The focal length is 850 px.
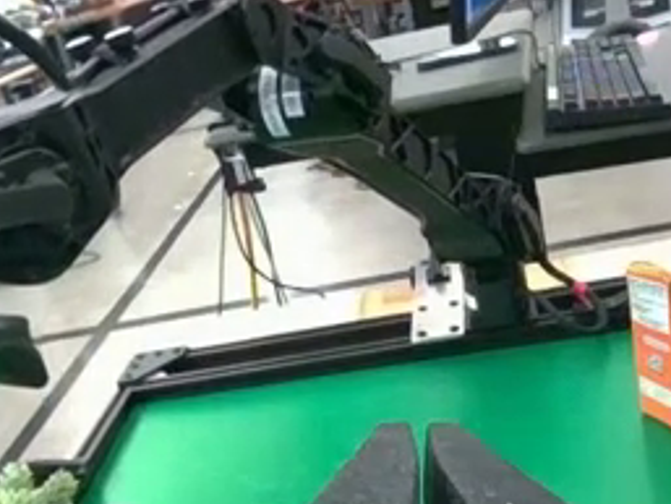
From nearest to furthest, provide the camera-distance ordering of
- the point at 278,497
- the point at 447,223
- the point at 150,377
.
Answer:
the point at 278,497
the point at 447,223
the point at 150,377

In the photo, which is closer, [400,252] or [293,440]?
[293,440]

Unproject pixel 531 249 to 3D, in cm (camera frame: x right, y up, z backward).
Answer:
(17.1, 0.1, -73.9)

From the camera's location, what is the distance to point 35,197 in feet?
0.947

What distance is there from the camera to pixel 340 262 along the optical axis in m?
3.379

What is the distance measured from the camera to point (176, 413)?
2.590 ft

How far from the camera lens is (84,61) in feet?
1.196

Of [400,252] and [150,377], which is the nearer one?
[150,377]

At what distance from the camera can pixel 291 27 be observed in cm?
45.5

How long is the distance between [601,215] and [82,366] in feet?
6.539

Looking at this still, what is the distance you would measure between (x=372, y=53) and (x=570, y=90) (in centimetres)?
78.9

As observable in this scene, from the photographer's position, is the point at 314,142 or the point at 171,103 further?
the point at 314,142

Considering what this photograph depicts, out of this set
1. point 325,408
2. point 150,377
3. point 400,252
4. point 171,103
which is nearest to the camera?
point 171,103

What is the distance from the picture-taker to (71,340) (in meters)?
3.300

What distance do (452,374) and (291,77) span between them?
1.211 feet

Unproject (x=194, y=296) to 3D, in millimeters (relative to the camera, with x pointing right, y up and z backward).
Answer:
(-566, -183, -3404)

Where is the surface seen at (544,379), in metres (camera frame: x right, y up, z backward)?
(0.174, -0.107, -0.697)

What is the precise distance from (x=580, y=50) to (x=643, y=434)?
0.999 m

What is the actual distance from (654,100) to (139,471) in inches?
31.02

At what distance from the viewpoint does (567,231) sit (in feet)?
10.162

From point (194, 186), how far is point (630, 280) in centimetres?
448.4

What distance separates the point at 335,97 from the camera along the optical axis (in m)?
0.494

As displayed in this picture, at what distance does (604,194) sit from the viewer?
131.64 inches
